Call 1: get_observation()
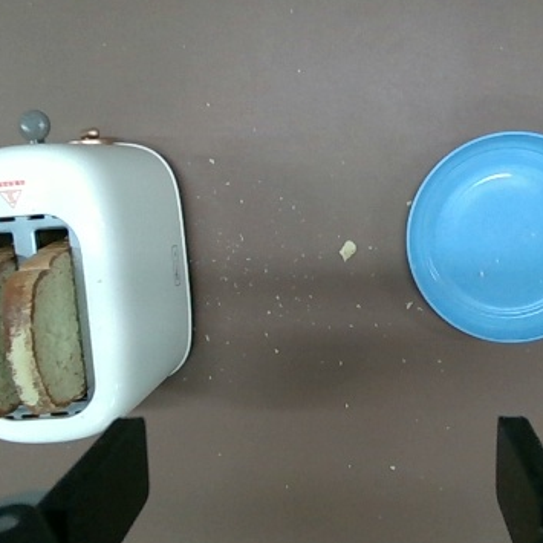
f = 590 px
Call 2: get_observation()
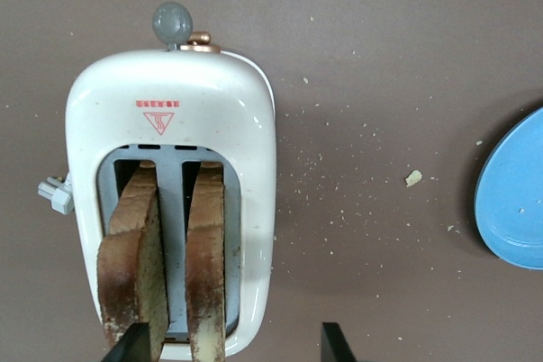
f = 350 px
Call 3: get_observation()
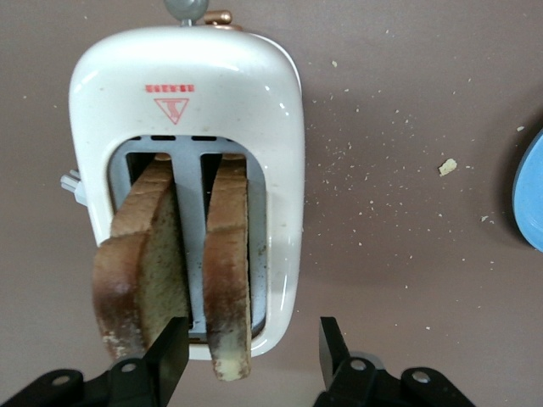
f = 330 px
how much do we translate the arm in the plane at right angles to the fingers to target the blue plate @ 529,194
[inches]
right 10.9 inches / up 2.3 inches
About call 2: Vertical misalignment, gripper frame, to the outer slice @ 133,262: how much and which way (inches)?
up 1.2 inches
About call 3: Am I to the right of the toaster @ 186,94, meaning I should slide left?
yes
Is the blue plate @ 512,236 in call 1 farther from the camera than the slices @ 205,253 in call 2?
yes
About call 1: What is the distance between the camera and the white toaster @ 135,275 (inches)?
17.9 inches
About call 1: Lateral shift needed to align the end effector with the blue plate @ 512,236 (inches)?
right 6.1 inches
